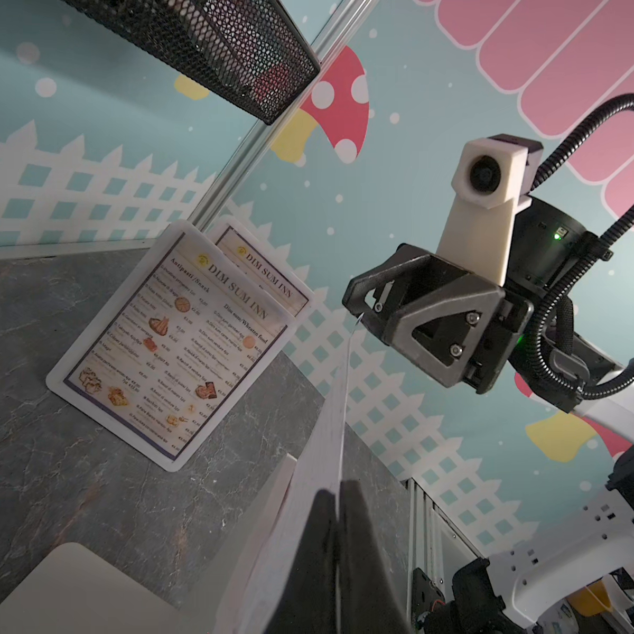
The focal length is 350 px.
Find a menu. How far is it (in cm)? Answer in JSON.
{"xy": [167, 366], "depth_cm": 38.7}
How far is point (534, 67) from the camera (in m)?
0.613
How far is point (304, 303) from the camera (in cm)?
50.2
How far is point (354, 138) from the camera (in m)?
0.708
